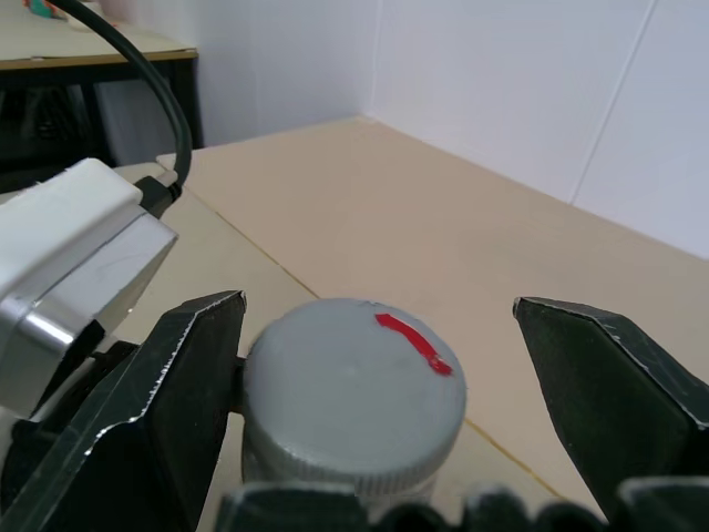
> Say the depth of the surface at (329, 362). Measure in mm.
Somewhere near 86 mm.
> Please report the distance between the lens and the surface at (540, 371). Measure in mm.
Estimated at 92 mm.
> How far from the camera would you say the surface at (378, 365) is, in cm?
Maybe 8.7 cm.
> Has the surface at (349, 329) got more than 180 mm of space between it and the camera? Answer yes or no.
no
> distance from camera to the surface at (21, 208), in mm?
Roughly 82 mm.
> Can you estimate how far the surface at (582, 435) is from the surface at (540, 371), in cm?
That's roughly 1.7 cm.
